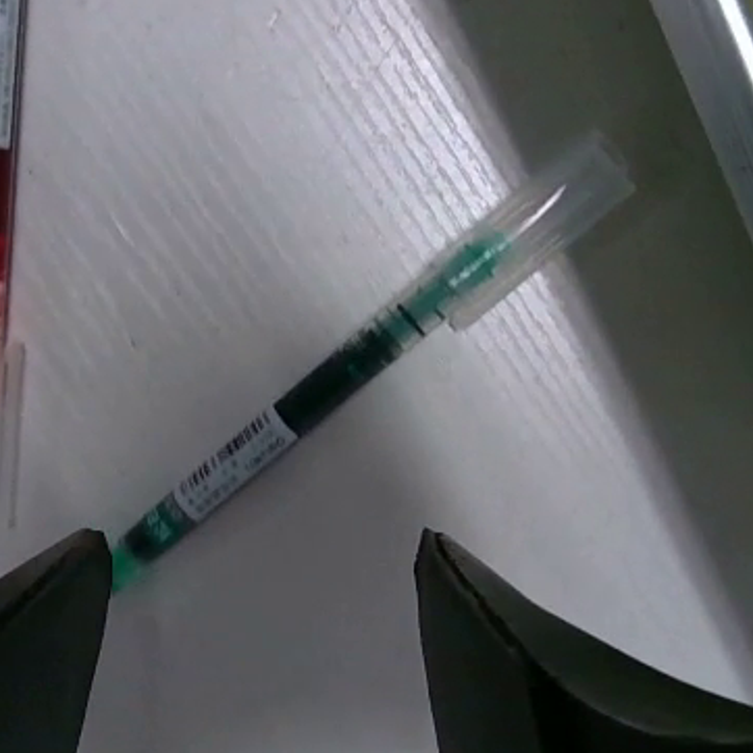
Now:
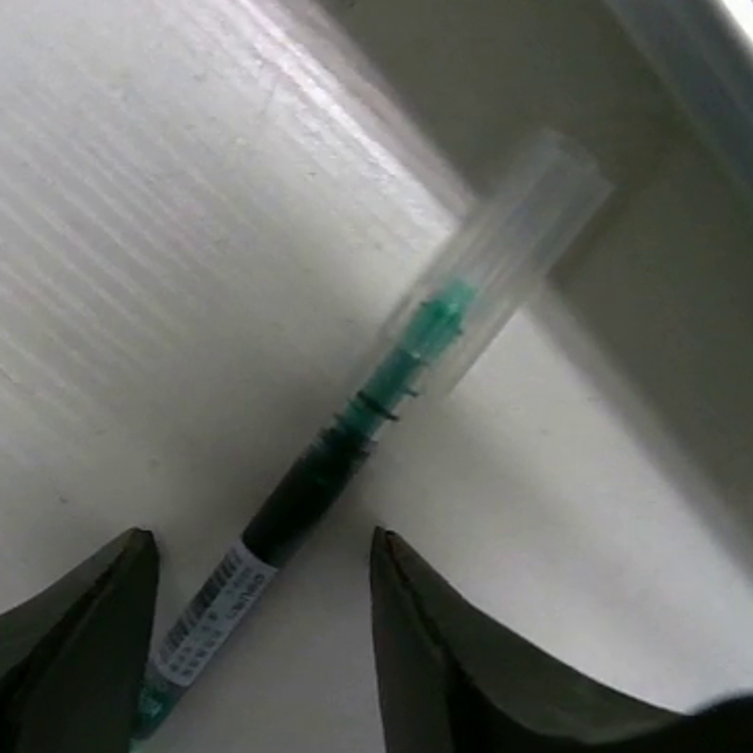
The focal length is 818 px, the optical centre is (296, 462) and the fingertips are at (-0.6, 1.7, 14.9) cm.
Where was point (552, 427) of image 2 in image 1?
[545, 377]
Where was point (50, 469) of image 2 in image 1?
[130, 314]
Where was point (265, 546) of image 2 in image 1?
[292, 414]
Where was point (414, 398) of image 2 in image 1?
[442, 321]
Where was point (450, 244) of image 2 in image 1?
[497, 206]
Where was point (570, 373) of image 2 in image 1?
[570, 336]
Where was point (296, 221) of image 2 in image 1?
[381, 159]
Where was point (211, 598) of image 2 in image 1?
[237, 448]
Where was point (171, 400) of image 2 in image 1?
[244, 279]
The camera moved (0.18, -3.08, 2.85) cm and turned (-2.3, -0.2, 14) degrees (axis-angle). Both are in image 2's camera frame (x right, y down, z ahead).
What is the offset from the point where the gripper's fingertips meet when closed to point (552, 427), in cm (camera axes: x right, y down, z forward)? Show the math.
Match in image 1: (545, 377)
Lens distortion: small
Corrected for the turn = (545, 377) rotated by (2.3, 0.2, -14) degrees = (518, 285)
Disparity in y = 285 - 427 = -142 px
Pixels from centre = 285 - 462 = -177 px
Depth = (focal length * move down - pixels from centre * move ahead) / disparity = (818 * (-3.08) - (-177) * 2.85) / (-142) = (-2519.44 - (-504.45)) / (-142) = -2014.99 / (-142) = 14.2 cm
Right of the camera = (x - centre x) * depth / focal length = (552 - 296) * 14.2 / 818 = 4.4 cm
Down from the camera = (y - centre y) * depth / focal length = (427 - 462) * 14.2 / 818 = -0.6 cm
Offset = (right, down, depth) - fingertips = (4.4, -0.6, 14.2) - (-0.6, 1.7, 14.9) = (5.0, -2.3, -0.7) cm
Would closing now pinch that exact spot? no
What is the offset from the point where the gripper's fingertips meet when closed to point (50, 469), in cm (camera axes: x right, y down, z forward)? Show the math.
Match in image 1: (130, 314)
Lens distortion: small
Corrected for the turn = (130, 314) rotated by (2.3, 0.2, -14) degrees = (97, 325)
Disparity in y = 325 - 469 = -144 px
Pixels from centre = 325 - 462 = -137 px
Depth = (focal length * move down - pixels from centre * move ahead) / disparity = (818 * (-3.08) - (-137) * 2.85) / (-144) = (-2519.44 - (-390.45)) / (-144) = -2128.99 / (-144) = 14.8 cm
Right of the camera = (x - centre x) * depth / focal length = (50 - 296) * 14.8 / 818 = -4.5 cm
Down from the camera = (y - centre y) * depth / focal length = (469 - 462) * 14.8 / 818 = 0.1 cm
Offset = (right, down, depth) - fingertips = (-4.5, 0.1, 14.8) - (-0.6, 1.7, 14.9) = (-3.9, -1.6, -0.1) cm
Would closing now pinch that exact spot? maybe
